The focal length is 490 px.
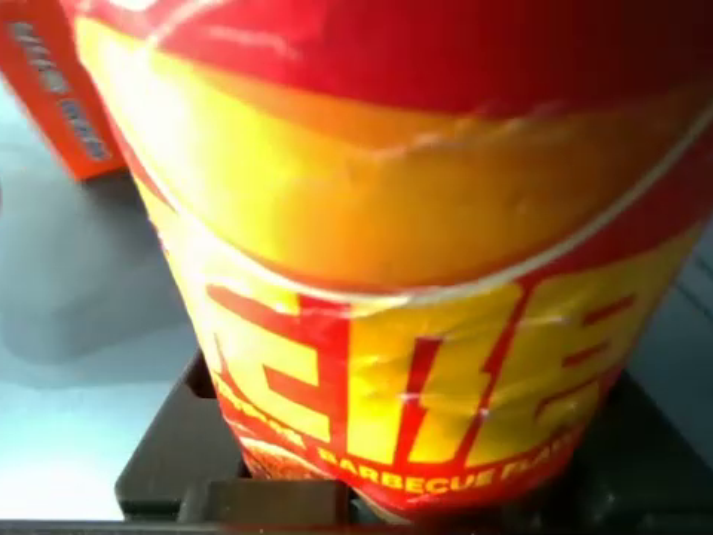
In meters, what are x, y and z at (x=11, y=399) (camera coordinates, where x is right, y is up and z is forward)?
(-0.141, -0.054, 0.198)

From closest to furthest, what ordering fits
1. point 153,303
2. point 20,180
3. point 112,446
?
point 112,446 < point 153,303 < point 20,180

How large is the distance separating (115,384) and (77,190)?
12.4 cm

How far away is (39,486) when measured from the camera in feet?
0.581

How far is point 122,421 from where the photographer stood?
0.189 metres

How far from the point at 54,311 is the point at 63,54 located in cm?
11.5

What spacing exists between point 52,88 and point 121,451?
0.165 m

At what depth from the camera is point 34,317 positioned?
0.220 meters

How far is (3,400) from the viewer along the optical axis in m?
0.198

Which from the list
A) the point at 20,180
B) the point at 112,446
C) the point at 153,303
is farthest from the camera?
the point at 20,180

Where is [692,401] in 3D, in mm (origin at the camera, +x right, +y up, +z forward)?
(123, -49, 178)

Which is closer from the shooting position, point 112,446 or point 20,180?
point 112,446

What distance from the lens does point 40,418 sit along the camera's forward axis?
19.2 centimetres

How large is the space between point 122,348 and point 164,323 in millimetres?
19

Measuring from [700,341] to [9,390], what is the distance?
0.279m

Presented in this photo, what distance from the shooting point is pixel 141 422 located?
188mm

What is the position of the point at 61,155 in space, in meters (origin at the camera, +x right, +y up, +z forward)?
(-0.151, 0.058, 0.249)

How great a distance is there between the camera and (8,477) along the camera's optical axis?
18.0cm

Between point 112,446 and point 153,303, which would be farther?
point 153,303

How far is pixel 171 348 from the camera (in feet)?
0.674

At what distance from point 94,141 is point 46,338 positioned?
10.3 cm

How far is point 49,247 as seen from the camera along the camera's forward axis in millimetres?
244
